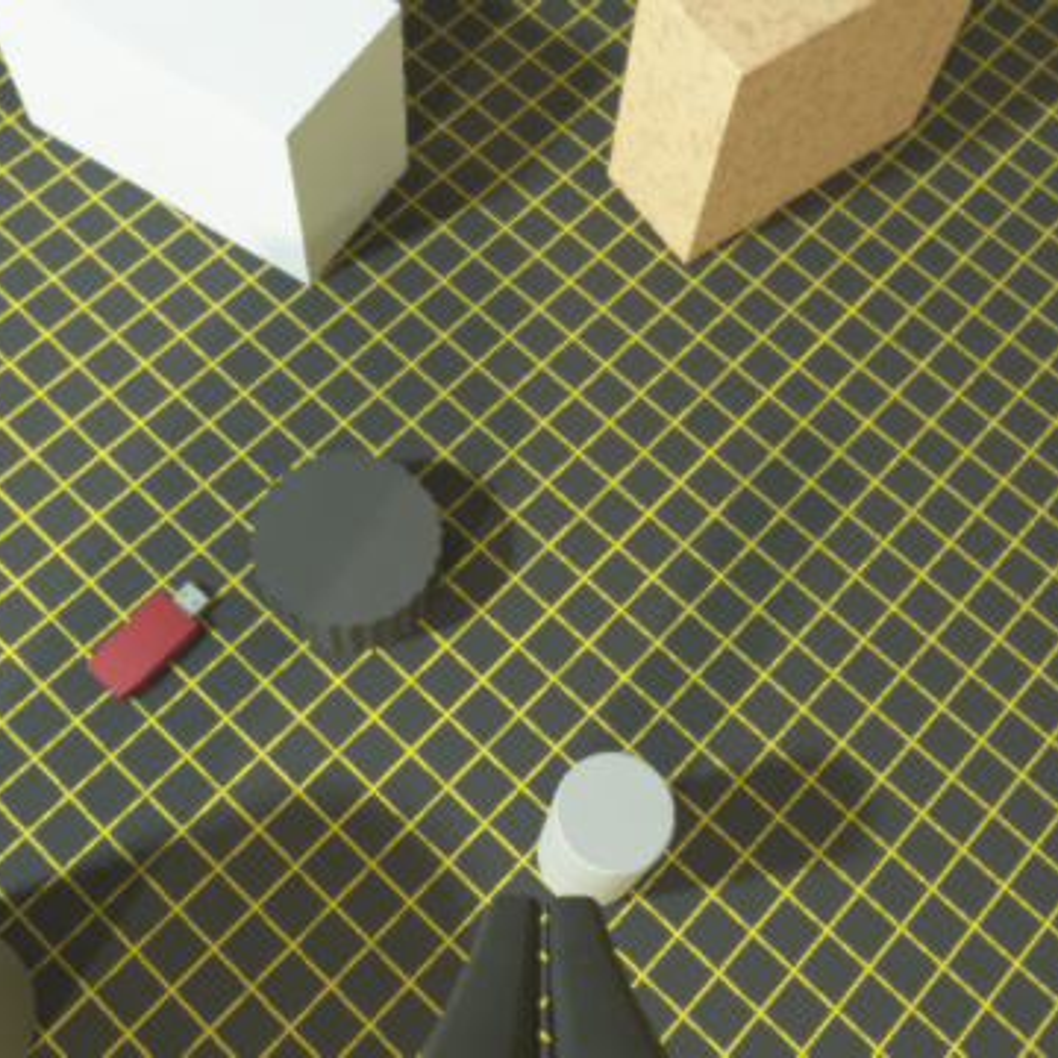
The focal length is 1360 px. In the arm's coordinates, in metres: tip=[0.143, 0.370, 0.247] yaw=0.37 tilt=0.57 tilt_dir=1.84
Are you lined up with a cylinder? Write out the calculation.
Cylinder: pixel (606, 827)
Going straight down, the gripper lands at: (492, 1013)
Gap right in the picture ≈ 0.022 m
Gap up in the picture ≈ 0.035 m
Picture right, in the arm's axes = (cos(yaw), sin(yaw)) = (cos(0.37), sin(0.37)) = (0.932, 0.362)
Picture up, in the arm's axes = (-sin(yaw), cos(yaw)) = (-0.362, 0.932)
Move = gap right × picture right + gap up × picture up = 0.022 × (0.932, 0.362) + 0.035 × (-0.362, 0.932) = (0.008, 0.041) m
New position = tip + move = (0.143, 0.370) + (0.008, 0.041) = (0.151, 0.411) m
Length of the move = √(0.008² + 0.041²) = 0.042 m
Lined up (within 0.02 m)? 0.042 ≥ 0.02, so no
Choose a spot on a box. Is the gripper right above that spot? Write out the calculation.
Box: pixel (765, 101)
Going straight down, the gripper lands at: (492, 1013)
Gap right in the picture ≈ 0.067 m
Gap up in the picture ≈ 0.225 m
Picture right, in the arm's axes = (cos(yaw), sin(yaw)) = (cos(0.37), sin(0.37)) = (0.932, 0.362)
Picture up, in the arm's axes = (-sin(yaw), cos(yaw)) = (-0.362, 0.932)
Move = gap right × picture right + gap up × picture up = 0.067 × (0.932, 0.362) + 0.225 × (-0.362, 0.932) = (-0.019, 0.234) m
New position = tip + move = (0.143, 0.370) + (-0.019, 0.234) = (0.124, 0.604) m
Length of the move = √((-0.019)² + 0.234²) = 0.235 m
Lined up (within 0.02 m)? 0.235 ≥ 0.02, so no
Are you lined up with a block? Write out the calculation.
Block: pixel (224, 107)
Going straight down, the gripper lands at: (492, 1013)
Gap right in the picture ≈ -0.074 m
Gap up in the picture ≈ 0.215 m
Picture right, in the arm's axes = (cos(yaw), sin(yaw)) = (cos(0.37), sin(0.37)) = (0.932, 0.362)
Picture up, in the arm's axes = (-sin(yaw), cos(yaw)) = (-0.362, 0.932)
Move = gap right × picture right + gap up × picture up = -0.074 × (0.932, 0.362) + 0.215 × (-0.362, 0.932) = (-0.147, 0.174) m
New position = tip + move = (0.143, 0.370) + (-0.147, 0.174) = (-0.004, 0.544) m
Length of the move = √((-0.147)² + 0.174²) = 0.228 m
Lined up (within 0.02 m)? 0.228 ≥ 0.02, so no
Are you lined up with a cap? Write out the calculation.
Cap: pixel (348, 551)
Going straight down, the gripper lands at: (492, 1013)
Gap right in the picture ≈ -0.040 m
Gap up in the picture ≈ 0.112 m
Picture right, in the arm's axes = (cos(yaw), sin(yaw)) = (cos(0.37), sin(0.37)) = (0.932, 0.362)
Picture up, in the arm's axes = (-sin(yaw), cos(yaw)) = (-0.362, 0.932)
Move = gap right × picture right + gap up × picture up = -0.040 × (0.932, 0.362) + 0.112 × (-0.362, 0.932) = (-0.078, 0.090) m
New position = tip + move = (0.143, 0.370) + (-0.078, 0.090) = (0.065, 0.460) m
Length of the move = √((-0.078)² + 0.090²) = 0.119 m
Lined up (within 0.02 m)? 0.119 ≥ 0.02, so no
